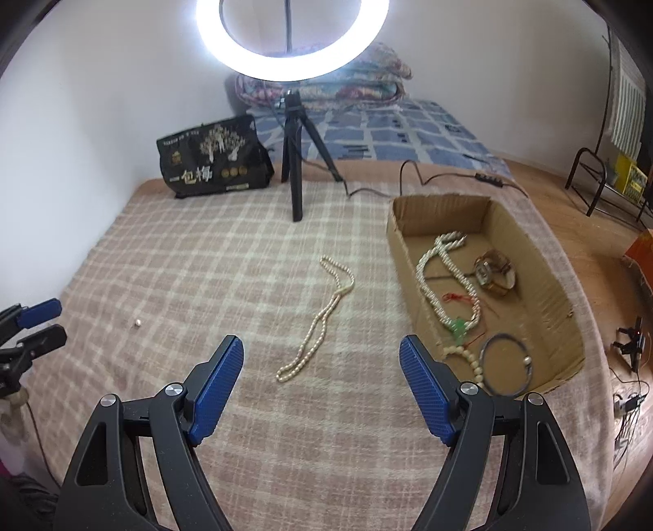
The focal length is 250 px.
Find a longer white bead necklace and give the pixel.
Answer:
(432, 286)

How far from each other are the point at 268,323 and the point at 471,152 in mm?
726

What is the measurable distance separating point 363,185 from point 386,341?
29.9 centimetres

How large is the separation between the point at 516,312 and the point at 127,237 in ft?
2.21

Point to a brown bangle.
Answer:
[495,271]

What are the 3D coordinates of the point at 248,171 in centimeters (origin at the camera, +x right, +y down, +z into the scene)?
(-13.7, -18.8, 43.2)

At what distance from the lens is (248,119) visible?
0.37m

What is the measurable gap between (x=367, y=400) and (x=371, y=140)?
673 mm

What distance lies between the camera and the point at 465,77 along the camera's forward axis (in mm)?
976

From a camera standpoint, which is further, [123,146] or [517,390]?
[123,146]

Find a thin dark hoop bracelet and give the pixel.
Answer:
(506, 363)

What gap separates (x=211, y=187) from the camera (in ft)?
1.50

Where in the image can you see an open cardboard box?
[543,261]

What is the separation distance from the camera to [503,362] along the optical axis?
19.5cm

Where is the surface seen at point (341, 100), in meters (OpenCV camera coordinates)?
(0.086, -0.729, 0.894)

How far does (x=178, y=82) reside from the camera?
22.32 inches

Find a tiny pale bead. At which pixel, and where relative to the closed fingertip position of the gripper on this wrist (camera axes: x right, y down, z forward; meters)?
(138,323), offset (-0.248, 0.034, 0.140)

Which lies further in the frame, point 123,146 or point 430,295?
point 123,146

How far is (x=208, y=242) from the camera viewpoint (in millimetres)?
367

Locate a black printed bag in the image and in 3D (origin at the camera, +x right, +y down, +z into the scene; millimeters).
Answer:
[212,157], at (-210, -221, 420)

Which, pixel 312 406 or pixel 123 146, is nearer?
pixel 312 406

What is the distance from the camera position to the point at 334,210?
39.2cm

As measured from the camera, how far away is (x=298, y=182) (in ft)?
1.22
